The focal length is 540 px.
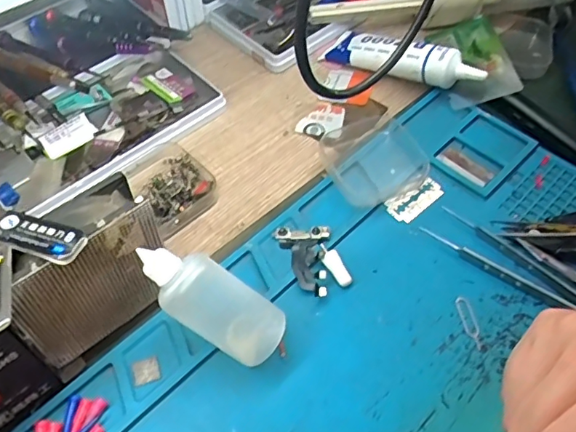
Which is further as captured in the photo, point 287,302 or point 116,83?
point 116,83

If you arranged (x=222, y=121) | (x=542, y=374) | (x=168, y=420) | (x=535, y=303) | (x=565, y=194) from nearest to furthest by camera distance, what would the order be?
(x=542, y=374), (x=168, y=420), (x=535, y=303), (x=565, y=194), (x=222, y=121)

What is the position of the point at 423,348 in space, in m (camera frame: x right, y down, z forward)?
(0.076, 0.075, 0.304)

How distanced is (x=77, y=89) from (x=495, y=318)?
33.6 cm

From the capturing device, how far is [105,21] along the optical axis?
0.461 meters

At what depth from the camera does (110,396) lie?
0.944 ft

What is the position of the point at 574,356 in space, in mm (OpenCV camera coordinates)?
(108, 53, 203)

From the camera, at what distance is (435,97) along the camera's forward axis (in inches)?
16.29

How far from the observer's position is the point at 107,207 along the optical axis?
0.883 feet

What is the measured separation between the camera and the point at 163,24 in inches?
18.10

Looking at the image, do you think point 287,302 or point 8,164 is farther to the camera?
point 8,164

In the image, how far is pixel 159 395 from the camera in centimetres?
28.9

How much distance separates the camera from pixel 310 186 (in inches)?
14.94

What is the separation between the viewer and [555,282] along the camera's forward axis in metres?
0.318

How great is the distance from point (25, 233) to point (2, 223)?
0.047 feet

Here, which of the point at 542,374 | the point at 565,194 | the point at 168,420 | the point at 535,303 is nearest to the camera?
the point at 542,374

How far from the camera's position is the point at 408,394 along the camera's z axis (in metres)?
0.288

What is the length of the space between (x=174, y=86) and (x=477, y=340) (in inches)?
11.50

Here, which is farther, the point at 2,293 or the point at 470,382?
the point at 470,382

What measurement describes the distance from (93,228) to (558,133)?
31.2 cm

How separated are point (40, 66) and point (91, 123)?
6.6 centimetres

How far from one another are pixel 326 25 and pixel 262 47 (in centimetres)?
6.6

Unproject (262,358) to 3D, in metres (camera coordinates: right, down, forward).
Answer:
(-0.013, 0.075, 0.285)
